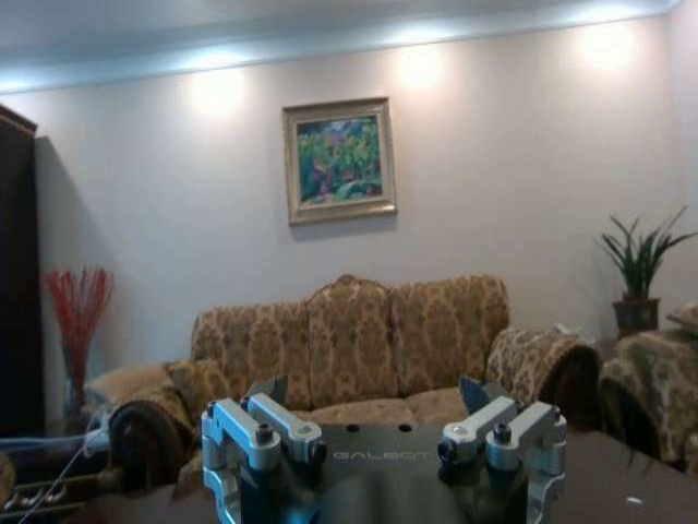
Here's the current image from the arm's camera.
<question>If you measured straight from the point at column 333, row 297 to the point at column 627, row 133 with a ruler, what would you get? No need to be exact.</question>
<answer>2.4 metres.</answer>
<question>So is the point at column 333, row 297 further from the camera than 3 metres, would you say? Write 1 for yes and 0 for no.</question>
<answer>0</answer>
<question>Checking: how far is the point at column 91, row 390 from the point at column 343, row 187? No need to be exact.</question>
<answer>1.8 metres.</answer>
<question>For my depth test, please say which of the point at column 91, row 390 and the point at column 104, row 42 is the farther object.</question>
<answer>The point at column 104, row 42.</answer>
